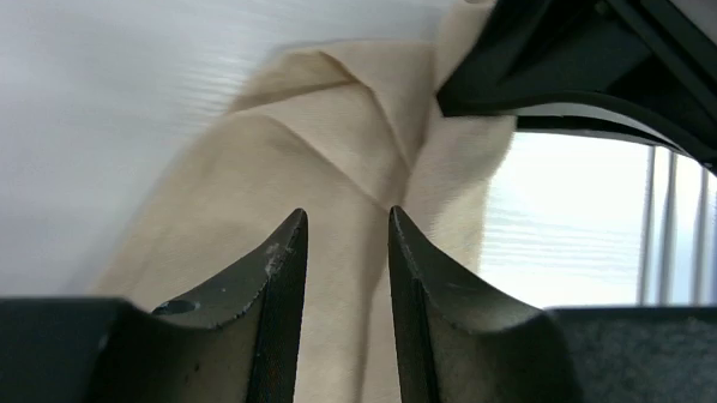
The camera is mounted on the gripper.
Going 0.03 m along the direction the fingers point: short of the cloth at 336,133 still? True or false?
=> true
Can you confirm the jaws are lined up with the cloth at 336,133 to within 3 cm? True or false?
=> true
